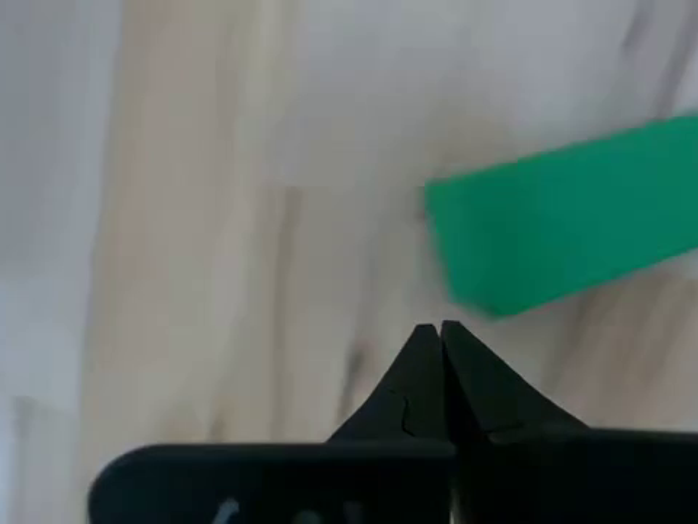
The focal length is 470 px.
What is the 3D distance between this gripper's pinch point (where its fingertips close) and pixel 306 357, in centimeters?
3.3

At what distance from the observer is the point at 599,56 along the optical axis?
9.1 cm

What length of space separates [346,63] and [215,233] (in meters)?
0.051

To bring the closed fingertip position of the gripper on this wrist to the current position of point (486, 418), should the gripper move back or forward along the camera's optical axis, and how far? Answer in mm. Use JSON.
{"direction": "back", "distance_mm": 45}

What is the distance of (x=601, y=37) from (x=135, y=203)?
11.3 centimetres

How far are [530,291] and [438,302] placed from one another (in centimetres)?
2.1

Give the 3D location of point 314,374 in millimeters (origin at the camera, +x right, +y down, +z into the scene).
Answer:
(-9, 29, 122)

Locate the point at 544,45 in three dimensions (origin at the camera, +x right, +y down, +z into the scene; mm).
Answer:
(40, -44, 93)

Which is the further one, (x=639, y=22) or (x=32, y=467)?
(x=32, y=467)

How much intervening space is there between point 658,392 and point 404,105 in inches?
3.48

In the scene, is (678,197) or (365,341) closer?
(678,197)

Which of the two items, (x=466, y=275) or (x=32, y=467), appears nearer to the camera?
(x=466, y=275)

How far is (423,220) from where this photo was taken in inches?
4.19

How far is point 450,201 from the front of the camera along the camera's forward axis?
0.103 metres

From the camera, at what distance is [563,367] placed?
4.26 inches

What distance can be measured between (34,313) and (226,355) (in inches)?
2.28

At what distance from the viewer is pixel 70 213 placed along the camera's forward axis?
12.7 cm

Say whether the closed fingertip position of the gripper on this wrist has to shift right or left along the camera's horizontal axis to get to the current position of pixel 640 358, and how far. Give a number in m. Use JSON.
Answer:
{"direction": "right", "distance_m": 0.049}

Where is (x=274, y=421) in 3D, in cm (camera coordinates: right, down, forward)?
(-2.0, 4.3, 12.8)

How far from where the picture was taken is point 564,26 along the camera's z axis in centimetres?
9.1

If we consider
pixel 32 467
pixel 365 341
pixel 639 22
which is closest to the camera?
pixel 639 22

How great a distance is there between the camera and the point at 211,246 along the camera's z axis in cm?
12.0

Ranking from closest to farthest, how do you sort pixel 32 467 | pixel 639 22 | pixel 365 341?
pixel 639 22 → pixel 365 341 → pixel 32 467

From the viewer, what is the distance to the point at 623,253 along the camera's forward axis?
0.097m

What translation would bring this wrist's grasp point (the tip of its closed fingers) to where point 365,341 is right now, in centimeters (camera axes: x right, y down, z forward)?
(-1.4, 0.1, 0.9)

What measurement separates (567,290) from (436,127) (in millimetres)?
46

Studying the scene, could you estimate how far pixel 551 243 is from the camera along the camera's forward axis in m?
0.099
